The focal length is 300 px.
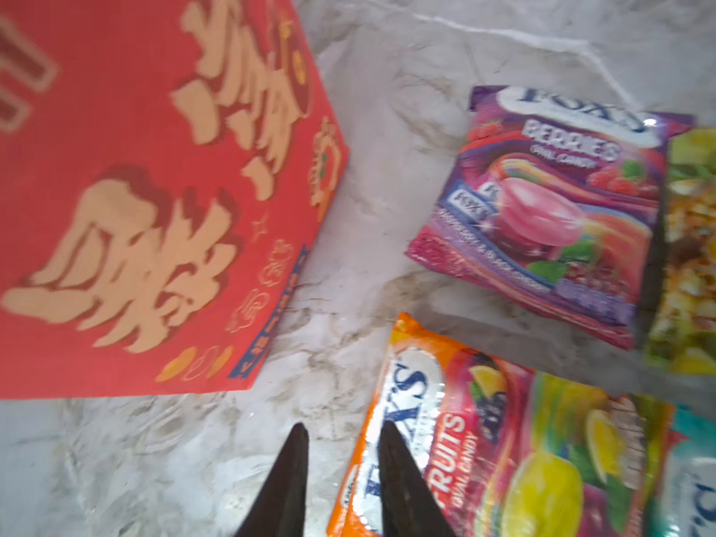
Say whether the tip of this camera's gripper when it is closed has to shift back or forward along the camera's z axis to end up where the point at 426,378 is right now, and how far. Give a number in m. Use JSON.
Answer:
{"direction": "forward", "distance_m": 0.083}

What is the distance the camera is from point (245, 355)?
197 mm

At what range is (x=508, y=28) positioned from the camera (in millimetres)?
261

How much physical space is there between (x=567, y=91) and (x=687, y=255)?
13.6 centimetres

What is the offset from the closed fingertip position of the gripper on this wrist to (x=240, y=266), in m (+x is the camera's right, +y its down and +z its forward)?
(-0.053, -0.051, 0.050)

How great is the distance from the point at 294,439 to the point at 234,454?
17.7cm

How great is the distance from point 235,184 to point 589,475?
206 millimetres

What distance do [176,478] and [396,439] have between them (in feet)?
0.754

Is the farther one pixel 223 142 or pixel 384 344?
pixel 384 344

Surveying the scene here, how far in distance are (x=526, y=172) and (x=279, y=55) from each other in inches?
6.10

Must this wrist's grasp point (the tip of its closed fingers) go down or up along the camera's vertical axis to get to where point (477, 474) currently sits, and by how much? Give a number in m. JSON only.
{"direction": "down", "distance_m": 0.050}

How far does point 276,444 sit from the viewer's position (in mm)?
214

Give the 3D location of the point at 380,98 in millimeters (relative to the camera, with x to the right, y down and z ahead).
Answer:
(19, -144, 271)

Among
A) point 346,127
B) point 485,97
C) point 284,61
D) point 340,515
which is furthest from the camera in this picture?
point 346,127

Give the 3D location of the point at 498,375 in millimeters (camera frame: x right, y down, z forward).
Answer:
(77, 55, 170)

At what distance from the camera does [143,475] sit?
22.9 cm

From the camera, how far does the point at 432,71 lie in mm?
267

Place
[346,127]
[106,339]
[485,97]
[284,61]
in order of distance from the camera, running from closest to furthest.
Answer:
[106,339], [284,61], [485,97], [346,127]

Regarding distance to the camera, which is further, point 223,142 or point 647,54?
point 647,54

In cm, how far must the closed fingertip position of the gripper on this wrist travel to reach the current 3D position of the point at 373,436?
9.9

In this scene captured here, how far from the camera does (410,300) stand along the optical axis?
221 millimetres

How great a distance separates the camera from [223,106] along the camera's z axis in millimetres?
102

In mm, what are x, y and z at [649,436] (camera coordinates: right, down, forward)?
(143, 78, 155)

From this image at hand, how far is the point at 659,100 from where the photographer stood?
8.68 inches

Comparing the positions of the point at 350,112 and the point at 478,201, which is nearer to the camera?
the point at 478,201

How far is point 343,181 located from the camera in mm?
258

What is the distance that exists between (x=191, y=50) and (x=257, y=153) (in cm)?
4.4
